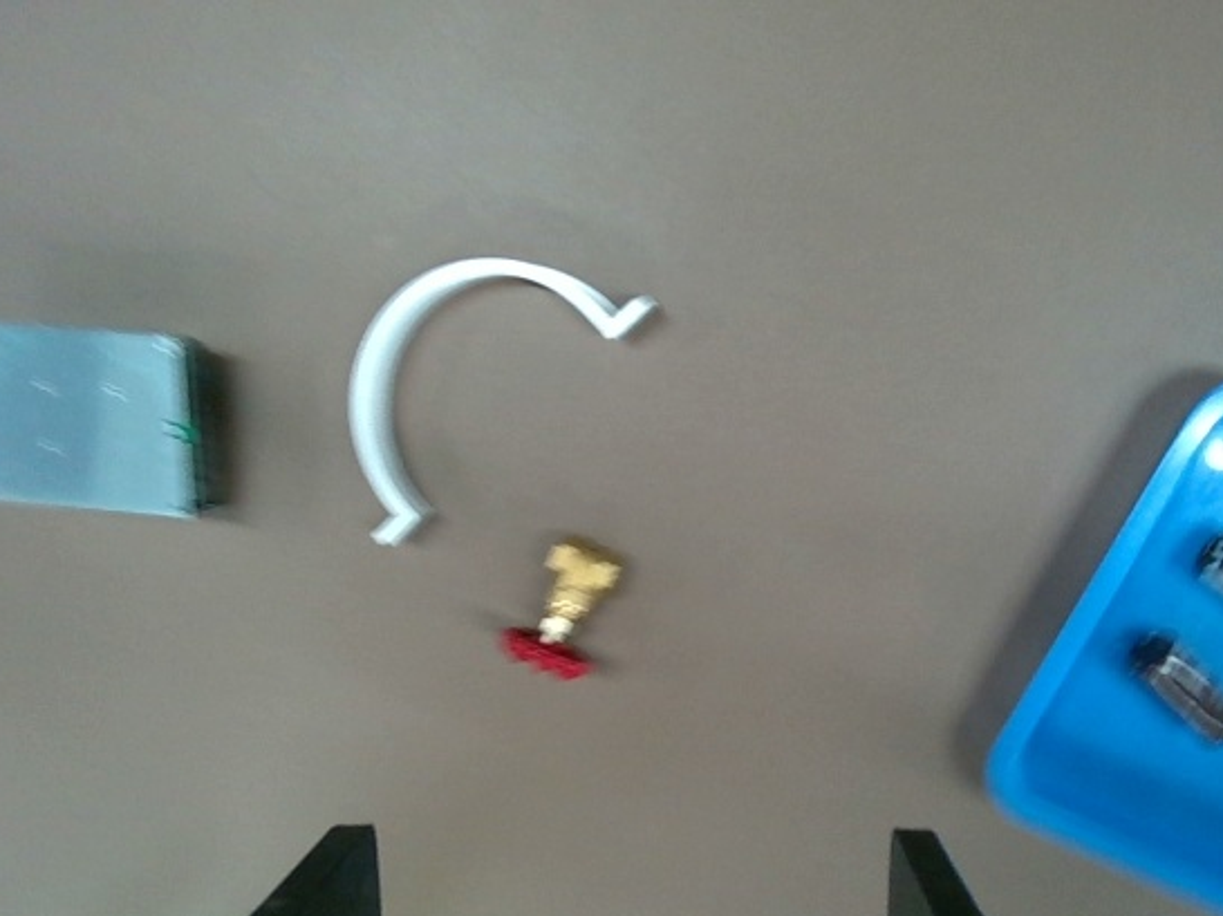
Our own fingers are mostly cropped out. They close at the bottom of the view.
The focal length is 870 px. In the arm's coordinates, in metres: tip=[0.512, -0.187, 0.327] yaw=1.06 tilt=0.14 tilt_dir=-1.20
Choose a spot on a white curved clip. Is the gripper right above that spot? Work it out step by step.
White curved clip: at (415, 303)
Spot straight below the gripper: (723, 541)
Error right in the picture ≈ -0.159 m
Error up in the picture ≈ 0.132 m
Picture right, in the arm's axes = (cos(yaw), sin(yaw)) = (cos(1.06), sin(1.06)) = (0.489, 0.872)
Picture up, in the arm's axes = (-sin(yaw), cos(yaw)) = (-0.872, 0.489)
Move = error right * picture right + error up * picture up = -0.159 * (0.489, 0.872) + 0.132 * (-0.872, 0.489) = (-0.193, -0.074) m
Goal = tip + move = (0.512, -0.187) + (-0.193, -0.074) = (0.319, -0.261) m
Length of the move = sqrt((-0.193)^2 + (-0.074)^2) = 0.207 m
Lined up (within 0.02 m)? 0.207 >= 0.02, so no
